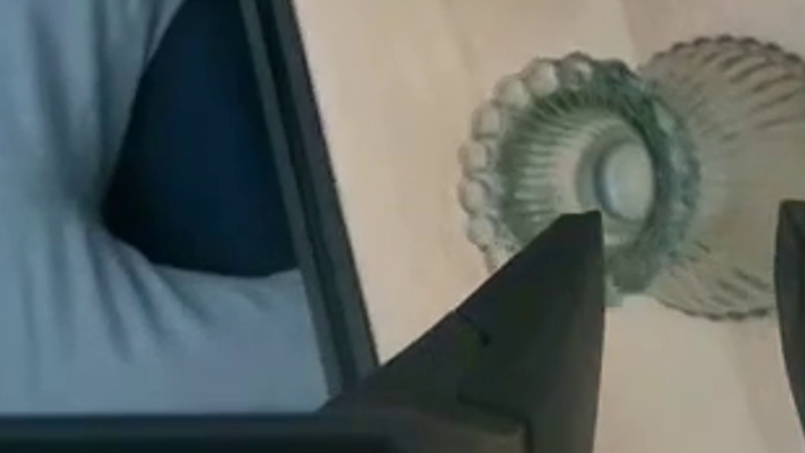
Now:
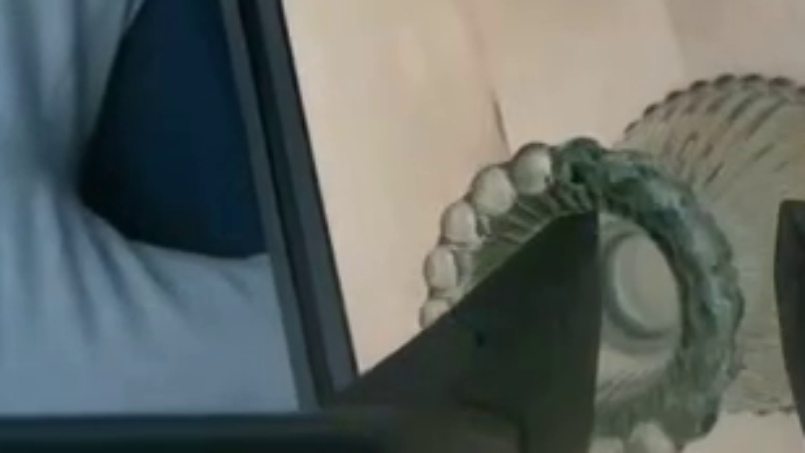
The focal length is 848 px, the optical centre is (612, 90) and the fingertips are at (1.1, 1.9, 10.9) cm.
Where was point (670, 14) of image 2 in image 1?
[628, 25]
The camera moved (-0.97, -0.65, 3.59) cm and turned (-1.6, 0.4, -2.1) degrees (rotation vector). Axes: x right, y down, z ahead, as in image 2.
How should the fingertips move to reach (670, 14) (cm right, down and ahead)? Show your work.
In image 1: (628, 25)
Lens distortion: small
Corrected for the turn = (628, 25) rotated by (1.6, -0.4, 2.1) degrees = (625, 2)
Disparity in x = 625 - 670 = -45 px
Pixels from centre = 625 - 612 = 13 px
Depth = (focal length · move right - pixels from centre · move ahead) / disparity = (848 · (-0.97) - 13 · 3.59) / (-45) = (-822.56 - 46.67) / (-45) = -869.23 / (-45) = 19.3 cm
Right of the camera = (x - centre x) · depth / focal length = (670 - 612) · 19.3 / 848 = 1.3 cm
Down from the camera = (y - centre y) · depth / focal length = (14 - 90) · 19.3 / 848 = -1.7 cm
From the fingertips = (right, down, depth) - fingertips = (1.3, -1.7, 19.3) - (1.1, 1.9, 10.9) = (0.2, -3.6, 8.4) cm
Between the fingers? no
